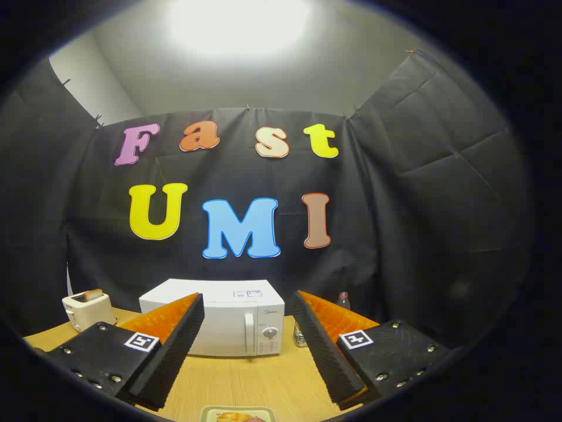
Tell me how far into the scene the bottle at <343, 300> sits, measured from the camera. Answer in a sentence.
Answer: Seen from the camera, the bottle at <343, 300> lies at a depth of 19.9 inches.
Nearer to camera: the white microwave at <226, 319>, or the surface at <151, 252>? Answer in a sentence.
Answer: Looking at the white microwave at <226, 319> and the surface at <151, 252>, what sits nearer the lens is the white microwave at <226, 319>.
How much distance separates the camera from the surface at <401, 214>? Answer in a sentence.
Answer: In this image, the depth of the surface at <401, 214> is roughly 28.8 inches.
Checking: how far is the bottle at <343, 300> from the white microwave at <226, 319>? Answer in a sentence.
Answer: distance from the bottle at <343, 300> to the white microwave at <226, 319> is roughly 13.7 inches
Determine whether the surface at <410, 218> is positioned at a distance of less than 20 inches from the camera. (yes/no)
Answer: No
